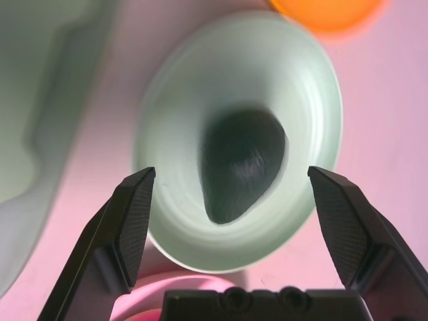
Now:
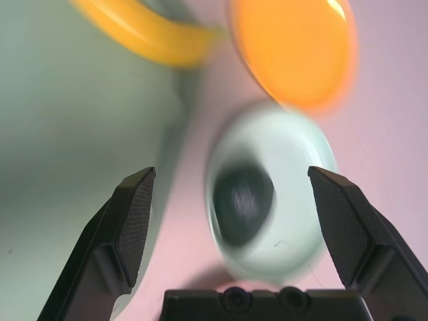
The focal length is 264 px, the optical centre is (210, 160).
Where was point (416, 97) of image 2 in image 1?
out of view
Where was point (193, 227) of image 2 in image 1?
hidden
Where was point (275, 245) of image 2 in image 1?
[236, 231]
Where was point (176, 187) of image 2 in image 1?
[87, 150]
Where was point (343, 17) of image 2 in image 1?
out of view
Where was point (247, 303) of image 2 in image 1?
on the gripper
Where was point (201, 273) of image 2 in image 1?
hidden
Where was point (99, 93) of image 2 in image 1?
out of view
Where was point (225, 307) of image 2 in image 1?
on the gripper
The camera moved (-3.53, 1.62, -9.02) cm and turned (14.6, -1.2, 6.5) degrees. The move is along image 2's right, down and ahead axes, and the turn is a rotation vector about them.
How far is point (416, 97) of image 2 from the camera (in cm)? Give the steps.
Match in image 1: out of view, so can't triangulate
Depth: about 43.2 cm
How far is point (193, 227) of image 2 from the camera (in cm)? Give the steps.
Match in image 1: hidden, so can't triangulate
Depth: about 25.0 cm
